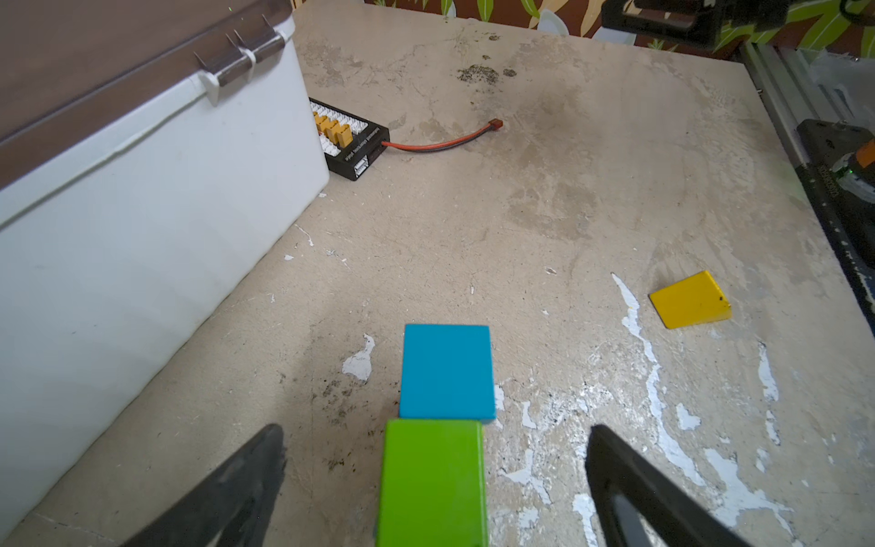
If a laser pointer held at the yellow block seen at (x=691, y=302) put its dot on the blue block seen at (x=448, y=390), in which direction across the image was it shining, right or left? Left.
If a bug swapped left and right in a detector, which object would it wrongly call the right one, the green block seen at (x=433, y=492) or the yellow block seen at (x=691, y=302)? The green block.
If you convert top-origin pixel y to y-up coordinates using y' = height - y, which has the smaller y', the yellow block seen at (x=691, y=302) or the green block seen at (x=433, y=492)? The green block.
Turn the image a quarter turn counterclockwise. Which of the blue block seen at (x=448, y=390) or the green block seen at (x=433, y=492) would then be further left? The blue block.
